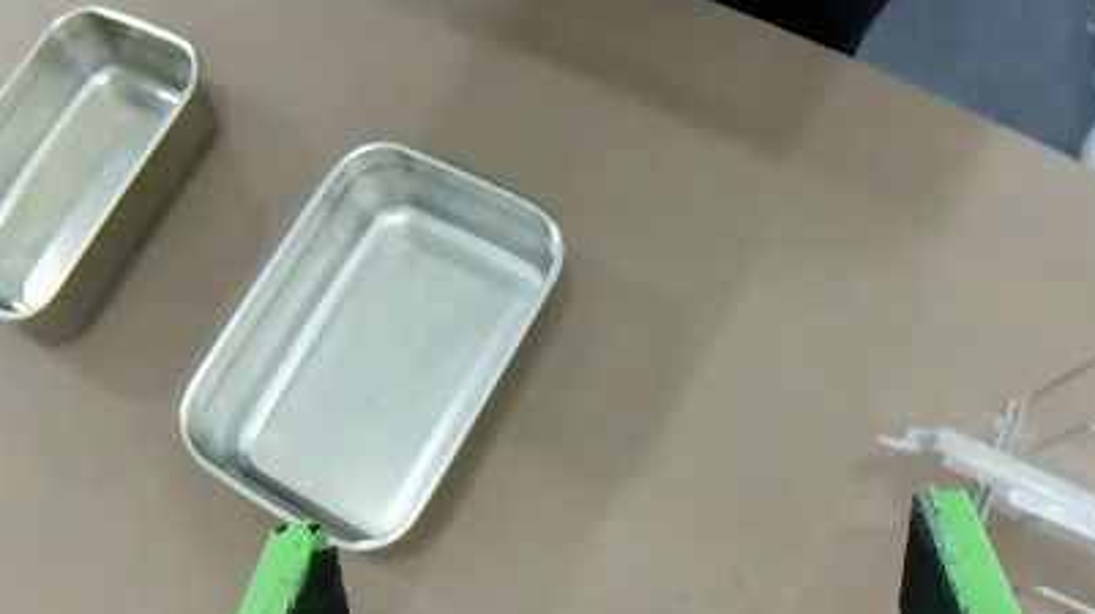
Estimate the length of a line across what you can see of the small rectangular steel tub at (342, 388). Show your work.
Physical size ≈ 12.6 cm
Edge pixels: (261, 276), (481, 403)
Apparent size = √((481 - 261)² + (403 - 276)²) = 254 px
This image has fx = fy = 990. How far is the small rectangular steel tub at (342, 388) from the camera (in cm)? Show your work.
Distance = focal length · physical size / apparent size = 990 · 12.6 / 254 = 49.1 cm
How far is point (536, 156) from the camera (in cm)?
54.3
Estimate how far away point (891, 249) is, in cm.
52.1
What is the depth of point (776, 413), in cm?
48.8
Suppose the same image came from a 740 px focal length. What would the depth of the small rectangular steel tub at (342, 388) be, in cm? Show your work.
Distance = focal length · physical size / apparent size = 740 · 12.6 / 254 = 36.7 cm
